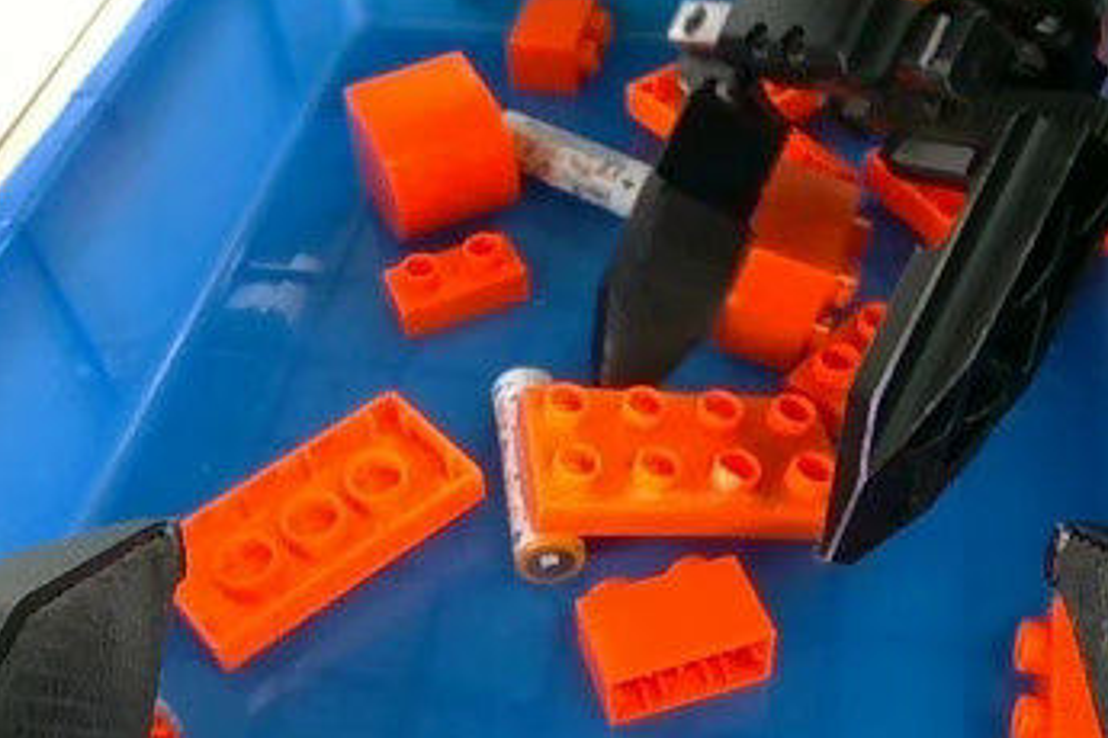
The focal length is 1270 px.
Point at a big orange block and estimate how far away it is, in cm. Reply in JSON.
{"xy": [348, 502], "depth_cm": 24.2}
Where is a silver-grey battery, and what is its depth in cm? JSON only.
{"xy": [547, 556], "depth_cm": 23.2}
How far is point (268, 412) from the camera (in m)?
0.268
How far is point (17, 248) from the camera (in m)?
0.231
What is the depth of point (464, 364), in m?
0.273
